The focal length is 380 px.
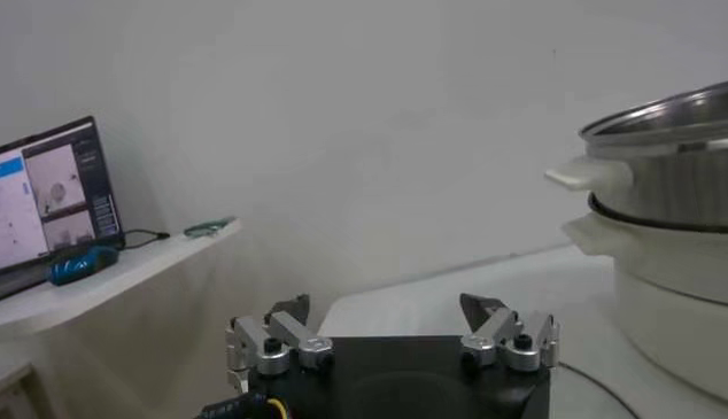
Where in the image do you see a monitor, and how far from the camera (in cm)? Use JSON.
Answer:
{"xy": [53, 191], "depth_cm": 73.8}

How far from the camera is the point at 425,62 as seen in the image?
0.640 metres

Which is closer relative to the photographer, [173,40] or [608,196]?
[608,196]

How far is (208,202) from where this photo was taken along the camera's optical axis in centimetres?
77.1

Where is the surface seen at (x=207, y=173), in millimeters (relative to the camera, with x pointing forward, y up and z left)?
(760, 71, 315)

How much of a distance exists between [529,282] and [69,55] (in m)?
0.970

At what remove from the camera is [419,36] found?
24.91 inches

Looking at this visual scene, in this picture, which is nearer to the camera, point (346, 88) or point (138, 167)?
point (346, 88)

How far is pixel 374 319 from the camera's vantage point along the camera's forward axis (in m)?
0.593

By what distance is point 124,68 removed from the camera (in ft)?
2.454

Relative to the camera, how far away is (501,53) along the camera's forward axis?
0.614 metres

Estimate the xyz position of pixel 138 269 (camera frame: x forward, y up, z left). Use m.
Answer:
(0.430, -0.068, 0.259)

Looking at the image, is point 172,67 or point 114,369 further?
point 114,369

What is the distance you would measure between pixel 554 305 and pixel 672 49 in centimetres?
43.9

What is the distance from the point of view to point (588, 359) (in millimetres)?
374

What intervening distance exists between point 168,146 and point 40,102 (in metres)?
0.309

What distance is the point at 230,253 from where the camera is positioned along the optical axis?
78.6cm

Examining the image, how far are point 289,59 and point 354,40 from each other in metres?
0.122
